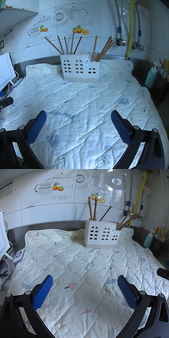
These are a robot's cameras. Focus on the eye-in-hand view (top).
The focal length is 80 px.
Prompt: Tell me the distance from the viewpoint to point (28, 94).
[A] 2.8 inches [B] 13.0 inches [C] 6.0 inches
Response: [B]

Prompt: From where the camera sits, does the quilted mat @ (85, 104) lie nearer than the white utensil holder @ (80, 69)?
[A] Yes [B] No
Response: [A]

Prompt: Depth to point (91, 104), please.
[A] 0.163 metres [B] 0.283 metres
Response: [B]

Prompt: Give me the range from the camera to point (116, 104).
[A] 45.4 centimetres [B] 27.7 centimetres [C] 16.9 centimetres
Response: [B]

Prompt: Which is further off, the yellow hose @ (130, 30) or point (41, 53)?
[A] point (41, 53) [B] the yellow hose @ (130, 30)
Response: [A]

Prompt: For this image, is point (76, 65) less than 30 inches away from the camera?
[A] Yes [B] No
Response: [A]

